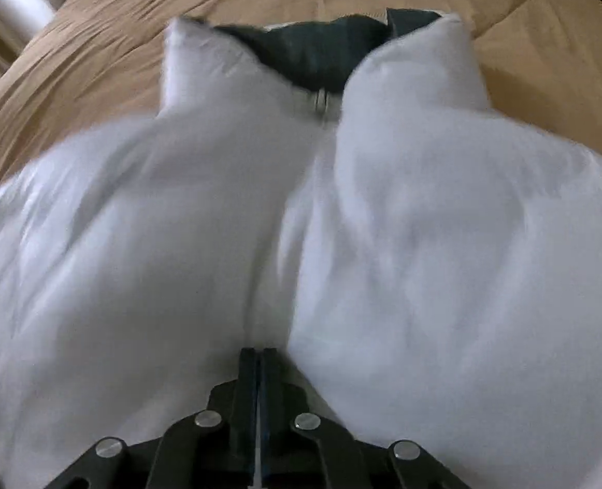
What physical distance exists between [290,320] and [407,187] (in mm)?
66

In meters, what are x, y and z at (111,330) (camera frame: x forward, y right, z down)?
(0.103, -0.072, 0.032)

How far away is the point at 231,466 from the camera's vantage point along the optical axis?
60 millimetres

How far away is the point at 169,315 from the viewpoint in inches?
4.29

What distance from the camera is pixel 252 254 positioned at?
121mm

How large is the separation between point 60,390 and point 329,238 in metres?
0.129

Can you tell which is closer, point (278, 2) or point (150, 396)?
point (150, 396)

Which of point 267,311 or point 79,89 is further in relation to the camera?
point 79,89

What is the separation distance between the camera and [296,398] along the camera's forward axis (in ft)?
0.282

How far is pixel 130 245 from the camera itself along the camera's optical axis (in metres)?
0.110

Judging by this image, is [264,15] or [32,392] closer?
[32,392]

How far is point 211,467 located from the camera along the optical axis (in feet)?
0.192

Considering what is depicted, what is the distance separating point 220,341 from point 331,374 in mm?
43

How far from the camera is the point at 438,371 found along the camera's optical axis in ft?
0.298

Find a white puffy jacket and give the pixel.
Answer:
[445,256]

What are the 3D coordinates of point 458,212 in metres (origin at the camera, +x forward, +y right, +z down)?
(0.105, 0.057, -0.012)

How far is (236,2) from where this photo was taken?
0.304 m

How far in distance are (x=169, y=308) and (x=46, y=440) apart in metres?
0.090
